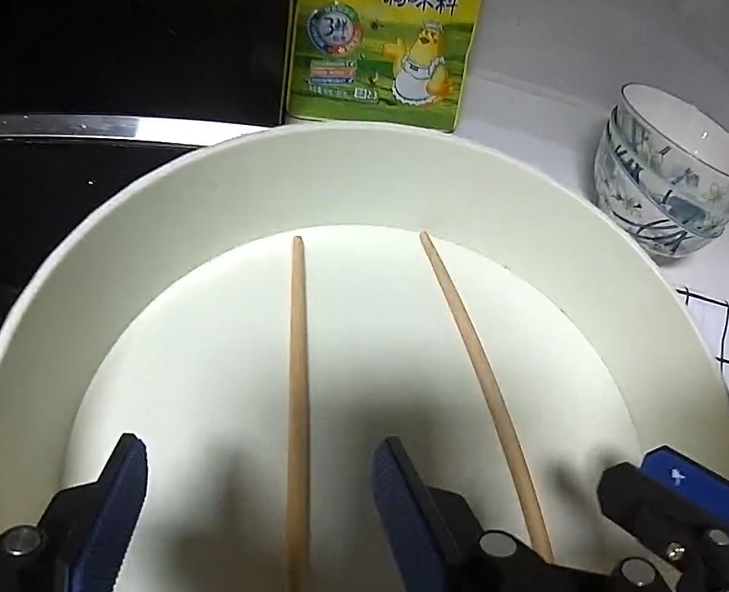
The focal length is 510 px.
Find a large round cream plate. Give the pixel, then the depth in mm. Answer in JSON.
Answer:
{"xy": [31, 359], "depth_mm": 137}

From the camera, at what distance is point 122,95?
28.4cm

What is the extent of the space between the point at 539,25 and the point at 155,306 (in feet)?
1.093

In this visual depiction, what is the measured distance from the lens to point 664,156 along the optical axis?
0.268 m

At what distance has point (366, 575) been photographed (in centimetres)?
16.5

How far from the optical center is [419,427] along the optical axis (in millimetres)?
203

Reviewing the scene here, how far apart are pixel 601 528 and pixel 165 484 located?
19.1cm

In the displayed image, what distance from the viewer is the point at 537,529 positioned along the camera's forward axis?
7.32 inches

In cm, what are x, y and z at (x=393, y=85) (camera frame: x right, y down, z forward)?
(2.5, -14.6, 33.1)

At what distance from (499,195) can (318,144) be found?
0.300 feet

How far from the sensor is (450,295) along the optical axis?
0.244m

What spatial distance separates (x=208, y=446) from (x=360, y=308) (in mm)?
92

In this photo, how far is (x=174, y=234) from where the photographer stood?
197 mm

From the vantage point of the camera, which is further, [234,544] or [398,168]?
[398,168]

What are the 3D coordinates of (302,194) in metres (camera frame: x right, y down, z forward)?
(-0.028, -0.047, 0.228)

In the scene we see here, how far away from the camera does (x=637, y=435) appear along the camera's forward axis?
8.92 inches

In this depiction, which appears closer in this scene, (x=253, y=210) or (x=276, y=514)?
(x=276, y=514)

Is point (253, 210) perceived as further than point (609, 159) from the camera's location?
No
